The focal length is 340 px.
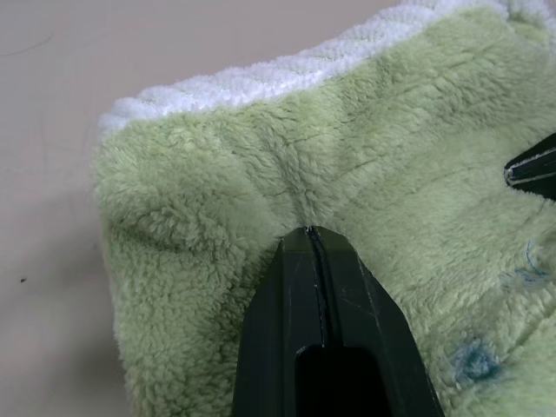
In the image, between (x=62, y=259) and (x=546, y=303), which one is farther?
(x=62, y=259)

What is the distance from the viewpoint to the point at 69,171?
14.4cm

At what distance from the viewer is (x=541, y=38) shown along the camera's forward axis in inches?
4.40

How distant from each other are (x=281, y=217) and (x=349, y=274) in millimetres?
31

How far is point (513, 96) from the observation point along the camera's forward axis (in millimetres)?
110

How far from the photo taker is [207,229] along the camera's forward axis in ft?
0.28

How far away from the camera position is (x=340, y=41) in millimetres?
106

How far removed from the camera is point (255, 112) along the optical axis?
0.09 meters

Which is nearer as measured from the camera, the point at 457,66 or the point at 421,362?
the point at 421,362

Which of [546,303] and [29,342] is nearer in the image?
[546,303]

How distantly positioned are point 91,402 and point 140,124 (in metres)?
0.07

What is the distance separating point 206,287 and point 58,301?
0.185 ft

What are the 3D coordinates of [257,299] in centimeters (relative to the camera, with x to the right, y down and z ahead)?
(-0.4, 1.7, 6.6)

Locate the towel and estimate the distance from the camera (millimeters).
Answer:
(365, 155), 100 millimeters

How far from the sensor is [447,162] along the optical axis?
0.348 feet

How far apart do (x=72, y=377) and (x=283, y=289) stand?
0.07 meters

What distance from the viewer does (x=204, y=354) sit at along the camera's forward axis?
3.01 inches

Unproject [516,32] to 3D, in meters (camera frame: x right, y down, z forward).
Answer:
(0.079, -0.059, 0.112)
